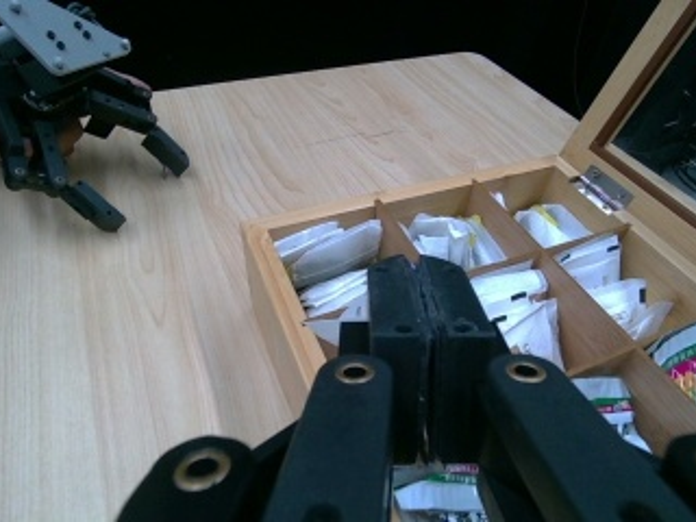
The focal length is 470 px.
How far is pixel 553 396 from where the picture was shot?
0.207 ft

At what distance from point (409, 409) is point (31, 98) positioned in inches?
14.16

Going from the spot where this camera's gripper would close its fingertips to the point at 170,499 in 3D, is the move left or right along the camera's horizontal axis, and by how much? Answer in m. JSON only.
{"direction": "left", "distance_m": 0.034}

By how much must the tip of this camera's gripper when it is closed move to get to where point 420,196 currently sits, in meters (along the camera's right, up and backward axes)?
(0.031, 0.046, -0.180)

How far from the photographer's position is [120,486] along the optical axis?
0.777 feet

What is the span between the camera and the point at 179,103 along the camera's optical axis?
50.2cm

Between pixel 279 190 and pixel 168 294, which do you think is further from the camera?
pixel 279 190

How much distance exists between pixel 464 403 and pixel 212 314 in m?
0.258

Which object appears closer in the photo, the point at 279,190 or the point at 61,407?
the point at 61,407

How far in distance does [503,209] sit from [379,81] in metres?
0.341

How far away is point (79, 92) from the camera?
0.353 metres

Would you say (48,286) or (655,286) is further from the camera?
(48,286)

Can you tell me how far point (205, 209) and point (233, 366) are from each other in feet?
0.494

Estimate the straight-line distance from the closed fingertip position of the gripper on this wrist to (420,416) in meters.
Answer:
0.038

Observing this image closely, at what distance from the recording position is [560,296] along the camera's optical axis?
0.252 meters

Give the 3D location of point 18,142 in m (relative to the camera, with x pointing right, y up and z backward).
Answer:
(-0.214, 0.077, -0.318)

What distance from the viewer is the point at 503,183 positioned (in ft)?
1.029

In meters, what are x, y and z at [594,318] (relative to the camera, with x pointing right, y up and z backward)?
(0.126, -0.029, -0.234)

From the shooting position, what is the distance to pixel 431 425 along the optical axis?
0.265 feet

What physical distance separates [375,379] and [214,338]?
249 millimetres

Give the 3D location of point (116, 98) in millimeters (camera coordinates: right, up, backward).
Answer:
(-180, 127, -377)

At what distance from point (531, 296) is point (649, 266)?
84 millimetres

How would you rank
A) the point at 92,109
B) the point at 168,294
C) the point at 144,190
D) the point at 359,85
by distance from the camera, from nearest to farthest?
the point at 168,294
the point at 92,109
the point at 144,190
the point at 359,85

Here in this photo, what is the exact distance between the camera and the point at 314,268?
0.269 metres

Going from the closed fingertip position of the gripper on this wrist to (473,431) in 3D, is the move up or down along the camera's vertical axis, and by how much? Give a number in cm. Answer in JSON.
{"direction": "down", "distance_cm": 2.2}

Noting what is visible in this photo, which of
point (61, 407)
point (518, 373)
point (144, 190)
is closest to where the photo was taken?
point (518, 373)

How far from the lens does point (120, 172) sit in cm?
41.4
